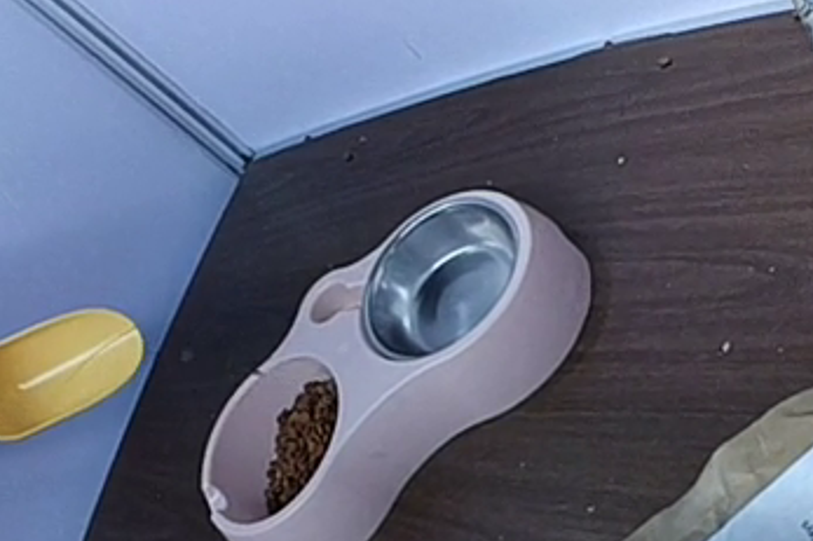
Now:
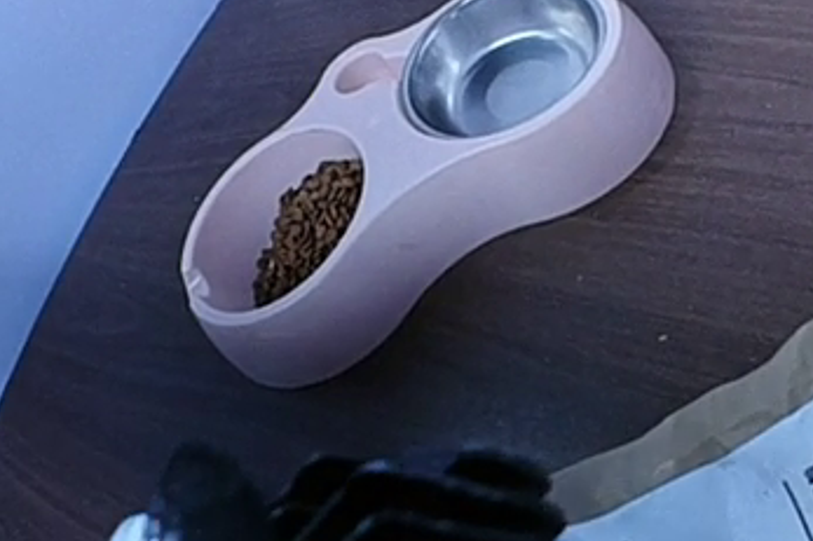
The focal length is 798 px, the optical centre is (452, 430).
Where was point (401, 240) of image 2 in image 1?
[373, 451]
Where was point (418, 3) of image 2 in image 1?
[379, 222]
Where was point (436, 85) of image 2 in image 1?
[391, 311]
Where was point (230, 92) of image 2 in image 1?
[233, 315]
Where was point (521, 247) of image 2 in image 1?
[475, 443]
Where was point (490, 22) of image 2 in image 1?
[426, 248]
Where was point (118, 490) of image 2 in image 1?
out of view
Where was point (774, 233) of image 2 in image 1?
[677, 403]
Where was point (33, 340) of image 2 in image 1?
out of view
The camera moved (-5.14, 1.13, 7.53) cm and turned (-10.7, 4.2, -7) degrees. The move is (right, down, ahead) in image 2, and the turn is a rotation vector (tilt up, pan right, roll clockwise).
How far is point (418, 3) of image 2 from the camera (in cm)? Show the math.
In image 1: (379, 222)
Lens distortion: too large to triangulate
Estimated depth: about 52.5 cm
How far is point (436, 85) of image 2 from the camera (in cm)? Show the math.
In image 1: (391, 311)
Lens distortion: too large to triangulate
Estimated depth: about 42.2 cm
